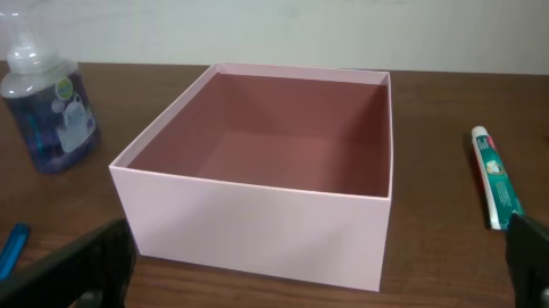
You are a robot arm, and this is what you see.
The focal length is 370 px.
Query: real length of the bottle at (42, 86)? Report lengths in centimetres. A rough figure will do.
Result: roughly 17 centimetres
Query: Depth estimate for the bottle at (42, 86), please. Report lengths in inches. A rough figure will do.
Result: roughly 14 inches
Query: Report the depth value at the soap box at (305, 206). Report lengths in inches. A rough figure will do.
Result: roughly 9 inches
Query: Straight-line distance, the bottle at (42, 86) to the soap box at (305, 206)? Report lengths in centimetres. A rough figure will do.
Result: roughly 30 centimetres
